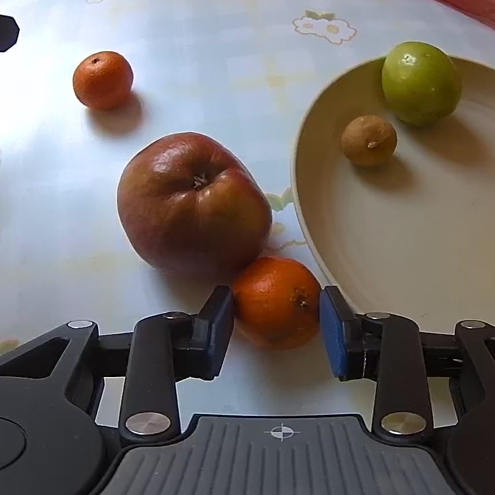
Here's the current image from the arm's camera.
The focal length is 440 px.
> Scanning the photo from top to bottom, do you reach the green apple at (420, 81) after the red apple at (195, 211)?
no
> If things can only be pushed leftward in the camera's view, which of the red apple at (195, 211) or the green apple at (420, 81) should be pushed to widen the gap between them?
the red apple
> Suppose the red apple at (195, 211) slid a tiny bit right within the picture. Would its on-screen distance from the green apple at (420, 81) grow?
no
